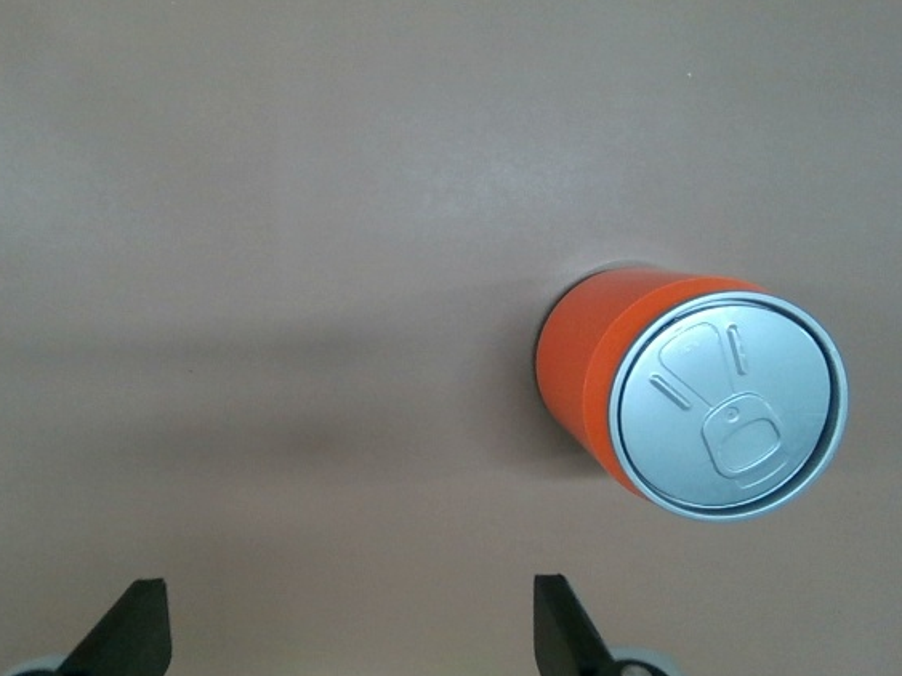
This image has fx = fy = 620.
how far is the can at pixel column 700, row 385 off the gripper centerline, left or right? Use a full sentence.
The lateral shift required before the jaws line up with the can at pixel column 700, row 385 is 22.6 centimeters right.
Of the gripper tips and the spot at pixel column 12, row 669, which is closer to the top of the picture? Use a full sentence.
The gripper tips are closer to the top edge than the spot at pixel column 12, row 669.
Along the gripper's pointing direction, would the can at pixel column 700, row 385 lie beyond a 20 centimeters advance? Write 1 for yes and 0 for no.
1
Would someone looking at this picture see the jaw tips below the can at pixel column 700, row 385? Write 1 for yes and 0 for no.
1.
